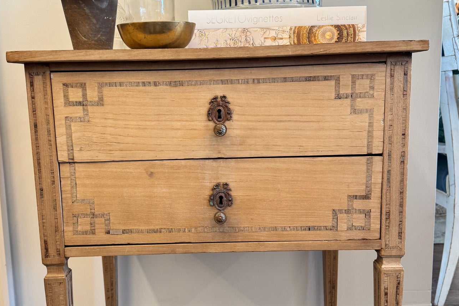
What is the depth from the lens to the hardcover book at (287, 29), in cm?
77.9
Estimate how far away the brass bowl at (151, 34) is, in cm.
75.2
